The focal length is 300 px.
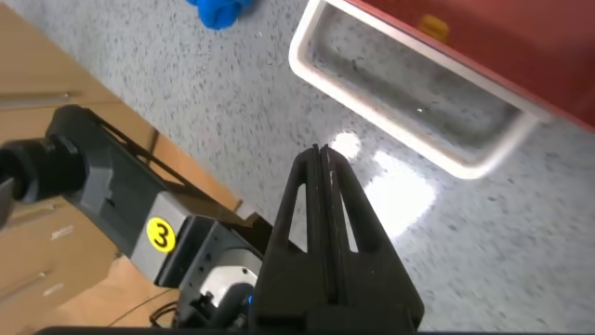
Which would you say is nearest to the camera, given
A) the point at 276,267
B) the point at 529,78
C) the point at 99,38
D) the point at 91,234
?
the point at 276,267

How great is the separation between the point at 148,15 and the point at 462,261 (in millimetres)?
363

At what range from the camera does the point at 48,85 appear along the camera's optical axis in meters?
0.86

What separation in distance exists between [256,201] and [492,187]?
20.1cm

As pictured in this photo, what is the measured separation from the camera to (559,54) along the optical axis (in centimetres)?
17.5

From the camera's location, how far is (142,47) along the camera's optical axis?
31.4 cm

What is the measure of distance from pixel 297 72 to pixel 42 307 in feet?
6.53

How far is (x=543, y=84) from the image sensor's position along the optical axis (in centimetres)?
18.0

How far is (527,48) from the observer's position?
0.593 ft

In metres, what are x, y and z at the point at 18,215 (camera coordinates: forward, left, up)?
(1.074, 0.997, -0.160)

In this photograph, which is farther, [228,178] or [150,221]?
[150,221]

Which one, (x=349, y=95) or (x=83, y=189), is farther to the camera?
(x=83, y=189)

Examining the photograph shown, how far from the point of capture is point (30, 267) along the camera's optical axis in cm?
128.1

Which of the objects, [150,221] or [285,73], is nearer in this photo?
[285,73]

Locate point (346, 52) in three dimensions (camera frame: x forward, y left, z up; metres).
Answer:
(0.228, -0.039, 0.089)

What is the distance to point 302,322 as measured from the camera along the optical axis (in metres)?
0.06

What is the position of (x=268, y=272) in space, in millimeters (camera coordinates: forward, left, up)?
(72, 6, -24)

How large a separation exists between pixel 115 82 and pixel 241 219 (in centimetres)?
22.8

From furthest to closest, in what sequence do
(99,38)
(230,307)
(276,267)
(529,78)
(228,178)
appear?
(230,307) → (99,38) → (228,178) → (529,78) → (276,267)

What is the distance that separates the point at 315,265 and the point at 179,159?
112.0cm

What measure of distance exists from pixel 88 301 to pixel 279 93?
89.85 inches

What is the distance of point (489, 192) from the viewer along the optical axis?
0.690ft

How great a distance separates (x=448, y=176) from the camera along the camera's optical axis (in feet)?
0.72
